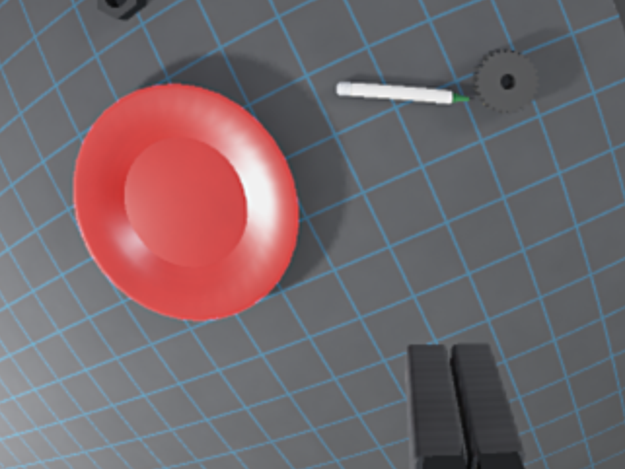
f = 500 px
Should the end effector go left or right so it's aligned with the gear @ (516,84)?
Should be right.
Should the end effector go left or right so it's aligned with the spot at (236,133)?
Should be left.
Should the end effector go left or right so it's aligned with the plate @ (185,203)?
Should be left.
Should the end effector go left or right so it's aligned with the spot at (26,244)?
Should be left.
How long is a straight line from the fingertips to the pen @ (402,92)?
Looks like 23.9cm.
